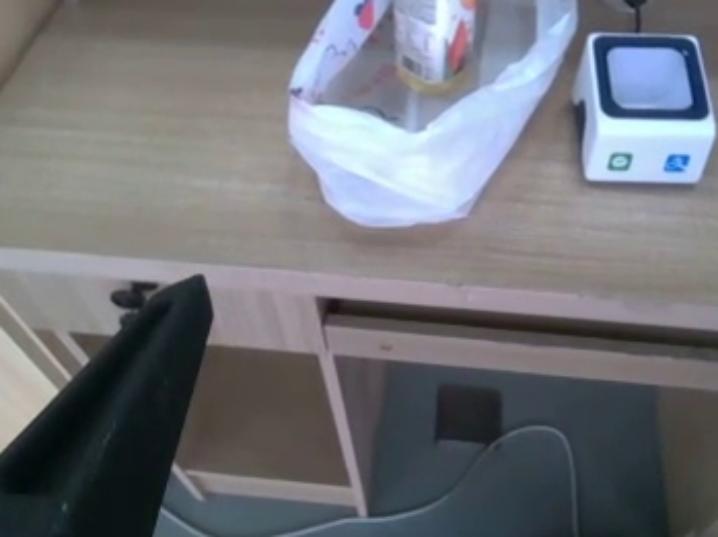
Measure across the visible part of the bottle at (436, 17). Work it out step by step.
Real span ≈ 6.6 cm
Edges: (396, 17), (474, 17)
Apparent span = 474 - 396 = 78 px
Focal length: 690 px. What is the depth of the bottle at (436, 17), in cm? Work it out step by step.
Depth = focal length * real span / apparent span = 690 * 6.6 / 78 = 58.4 cm
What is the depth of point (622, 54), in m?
0.560
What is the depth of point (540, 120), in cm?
61.0
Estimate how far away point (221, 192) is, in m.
0.564
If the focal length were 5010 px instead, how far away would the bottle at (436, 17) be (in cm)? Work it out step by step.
Depth = focal length * real span / apparent span = 5010 * 6.6 / 78 = 423.9 cm
